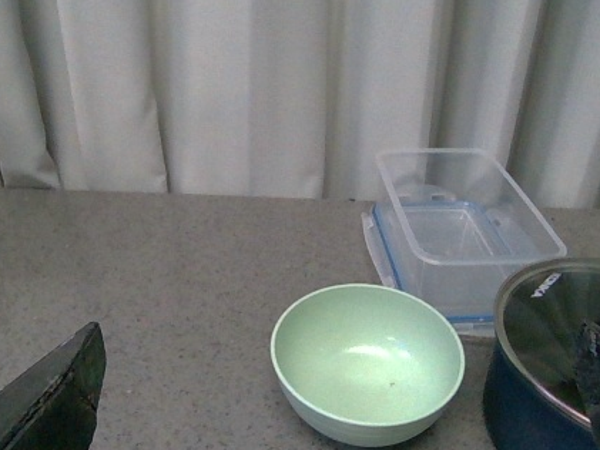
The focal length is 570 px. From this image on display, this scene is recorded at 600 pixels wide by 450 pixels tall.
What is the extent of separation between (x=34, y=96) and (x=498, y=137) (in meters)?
0.52

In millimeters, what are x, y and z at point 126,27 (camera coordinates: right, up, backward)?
(-178, 202, -568)

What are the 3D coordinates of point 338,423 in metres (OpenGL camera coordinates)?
(0.023, -0.121, -0.350)

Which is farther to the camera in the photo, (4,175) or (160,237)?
(4,175)

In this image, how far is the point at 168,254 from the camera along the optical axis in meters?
0.58

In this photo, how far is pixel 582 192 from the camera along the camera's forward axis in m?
0.68

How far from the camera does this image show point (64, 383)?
83 millimetres

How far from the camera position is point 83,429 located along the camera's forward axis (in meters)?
0.09

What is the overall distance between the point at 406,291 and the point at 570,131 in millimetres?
299

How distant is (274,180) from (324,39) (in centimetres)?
17.4

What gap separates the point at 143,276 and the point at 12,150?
25.1 cm

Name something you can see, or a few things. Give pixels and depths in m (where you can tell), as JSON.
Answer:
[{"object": "green bowl", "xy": [366, 359], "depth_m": 0.448}, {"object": "glass lid", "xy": [579, 388]}]

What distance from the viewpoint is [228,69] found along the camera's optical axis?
59.8cm

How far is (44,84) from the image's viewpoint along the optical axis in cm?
62.8

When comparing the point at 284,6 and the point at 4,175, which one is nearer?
the point at 284,6

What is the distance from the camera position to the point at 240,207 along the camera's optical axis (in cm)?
66.4

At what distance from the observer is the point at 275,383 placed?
0.44 metres

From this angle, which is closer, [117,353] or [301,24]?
[117,353]
